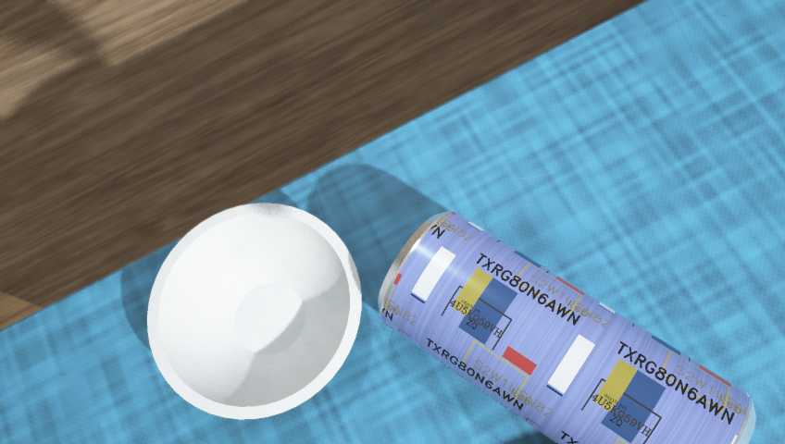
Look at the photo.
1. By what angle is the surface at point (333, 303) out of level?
45°
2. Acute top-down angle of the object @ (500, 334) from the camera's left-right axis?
36°
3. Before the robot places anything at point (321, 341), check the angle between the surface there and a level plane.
43°
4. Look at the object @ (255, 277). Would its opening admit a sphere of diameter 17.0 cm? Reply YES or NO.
NO
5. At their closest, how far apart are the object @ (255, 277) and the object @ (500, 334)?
0.7 cm
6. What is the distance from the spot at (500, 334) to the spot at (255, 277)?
12.1 cm
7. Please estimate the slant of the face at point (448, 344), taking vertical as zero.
37°
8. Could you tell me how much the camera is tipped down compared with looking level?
69°
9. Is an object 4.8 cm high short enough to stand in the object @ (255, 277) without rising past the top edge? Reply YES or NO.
NO
